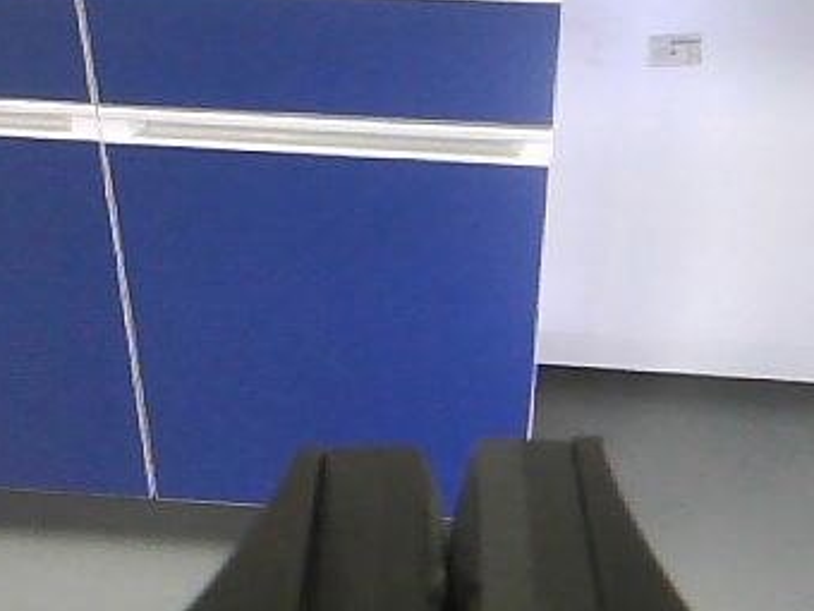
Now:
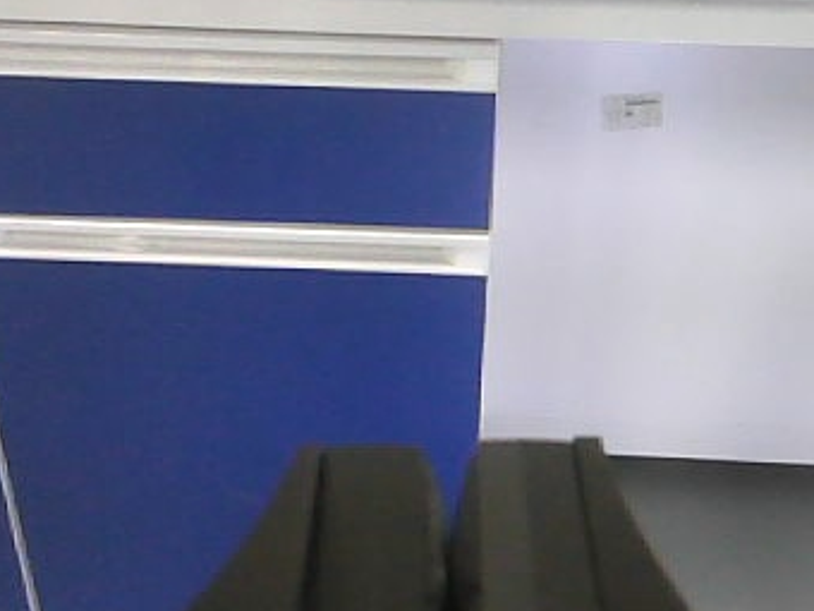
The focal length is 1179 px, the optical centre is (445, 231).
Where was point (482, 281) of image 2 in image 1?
[544, 171]
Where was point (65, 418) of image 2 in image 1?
[185, 289]
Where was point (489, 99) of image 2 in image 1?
[555, 9]
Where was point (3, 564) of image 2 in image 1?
[124, 423]
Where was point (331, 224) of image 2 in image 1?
[418, 118]
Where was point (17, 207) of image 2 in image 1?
[157, 100]
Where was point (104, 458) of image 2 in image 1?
[215, 327]
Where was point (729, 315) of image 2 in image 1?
[760, 240]
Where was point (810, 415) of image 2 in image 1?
out of view
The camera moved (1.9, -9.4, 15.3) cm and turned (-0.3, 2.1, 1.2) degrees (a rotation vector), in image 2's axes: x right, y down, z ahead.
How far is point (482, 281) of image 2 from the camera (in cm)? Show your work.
In image 1: (544, 171)
Lens distortion: small
Without the rotation = (544, 171) rotated by (0.3, -2.1, -1.2) degrees = (499, 163)
Shift in y = 163 - 281 = -118 px
Pixels from centre = 163 - 231 = -68 px
Depth = (focal length × move down - pixels from centre × move ahead) / shift = (1179 × (-9.4) - (-68) × 15.3) / (-118) = (-11082.6 - (-1040.4)) / (-118) = -10042.2 / (-118) = 85.1 cm
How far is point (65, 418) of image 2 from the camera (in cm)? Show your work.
In image 1: (185, 289)
Lens distortion: small
Without the rotation = (185, 289) rotated by (0.3, -2.1, -1.2) degrees = (141, 289)
Shift in y = 289 - 418 = -129 px
Pixels from centre = 289 - 231 = 58 px
Depth = (focal length × move down - pixels from centre × move ahead) / shift = (1179 × (-9.4) - 58 × 15.3) / (-129) = (-11082.6 - 887.4) / (-129) = -11970 / (-129) = 92.8 cm
